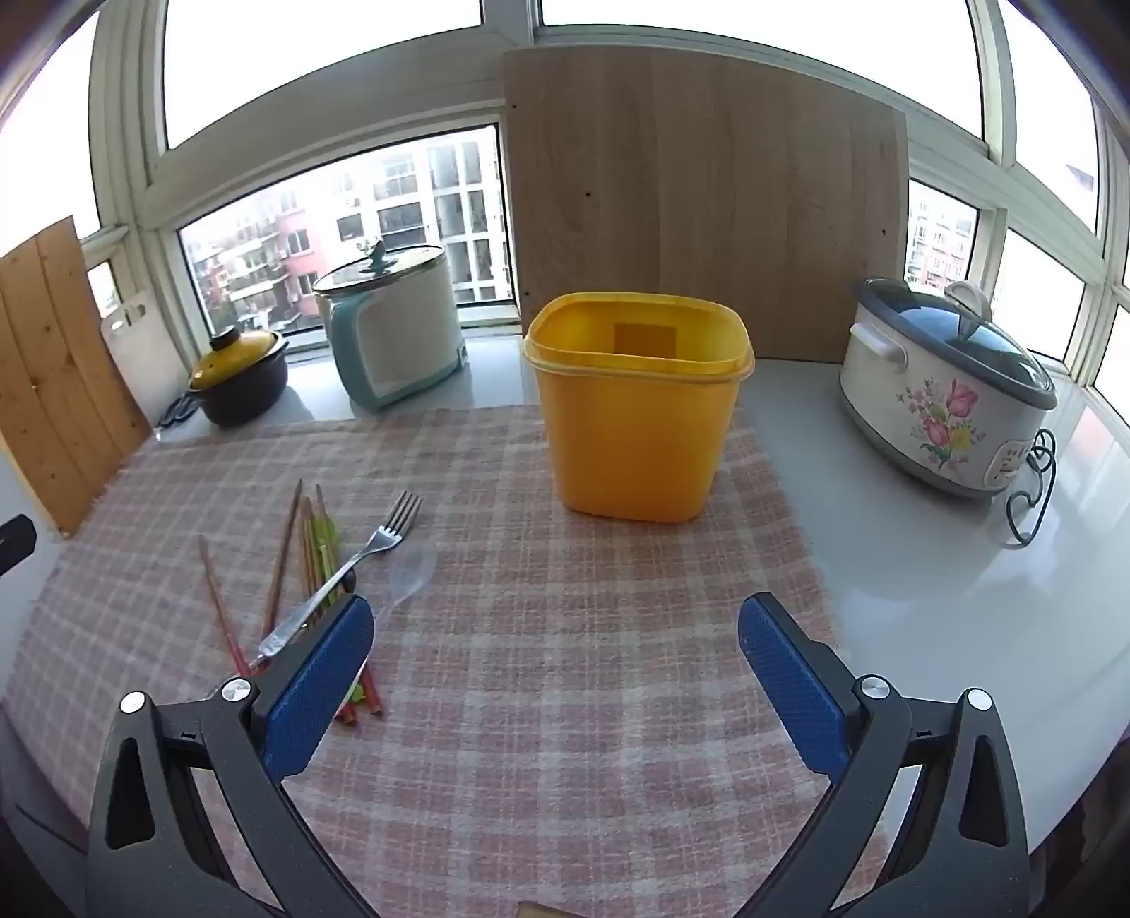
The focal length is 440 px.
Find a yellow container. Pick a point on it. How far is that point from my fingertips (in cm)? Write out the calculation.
Where the fingertips would meet: pixel (561, 589), depth ≈ 12.9 cm
Yellow container: pixel (637, 374), depth ≈ 23.0 cm
Ahead = object depth − fingertip depth = 23.0 − 12.9 = 10.1 cm
Right of the fingertips ≈ 4.2 cm
Down from the fingertips ≈ -8.8 cm
Total distance = √(ahead² + right² + down²) = √(10.1² + 4.2² + (-8.8)²) = 14.0 cm
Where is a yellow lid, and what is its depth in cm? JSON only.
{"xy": [237, 349], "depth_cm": 46.0}
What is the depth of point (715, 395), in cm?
23.7
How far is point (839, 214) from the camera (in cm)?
40.3
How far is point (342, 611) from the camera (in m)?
0.094
